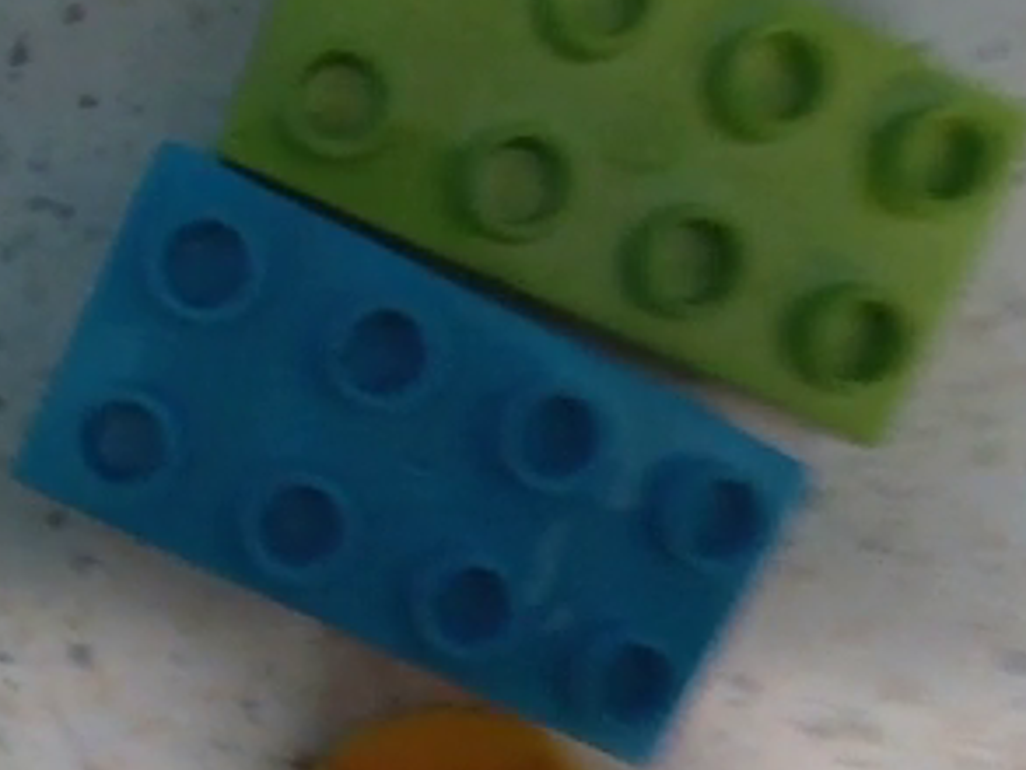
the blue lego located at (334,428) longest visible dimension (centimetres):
6.1
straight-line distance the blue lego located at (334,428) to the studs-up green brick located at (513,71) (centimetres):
3.3
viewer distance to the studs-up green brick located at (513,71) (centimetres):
11.1
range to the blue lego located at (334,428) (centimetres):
11.6
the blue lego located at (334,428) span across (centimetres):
3.1
